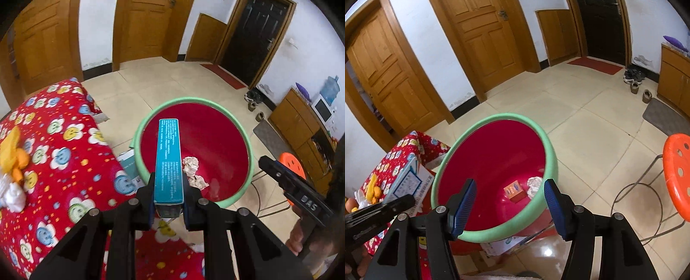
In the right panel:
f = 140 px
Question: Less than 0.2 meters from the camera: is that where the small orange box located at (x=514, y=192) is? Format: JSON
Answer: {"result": false}

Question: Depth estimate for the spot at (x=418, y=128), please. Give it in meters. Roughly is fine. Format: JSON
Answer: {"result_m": 1.55}

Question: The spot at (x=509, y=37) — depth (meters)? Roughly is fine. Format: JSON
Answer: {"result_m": 1.56}

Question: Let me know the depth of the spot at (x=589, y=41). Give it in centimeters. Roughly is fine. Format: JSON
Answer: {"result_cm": 171}

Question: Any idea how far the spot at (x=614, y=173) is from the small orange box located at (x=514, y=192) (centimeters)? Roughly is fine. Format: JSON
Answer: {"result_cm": 58}

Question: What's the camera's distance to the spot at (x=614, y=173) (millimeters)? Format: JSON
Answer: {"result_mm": 622}

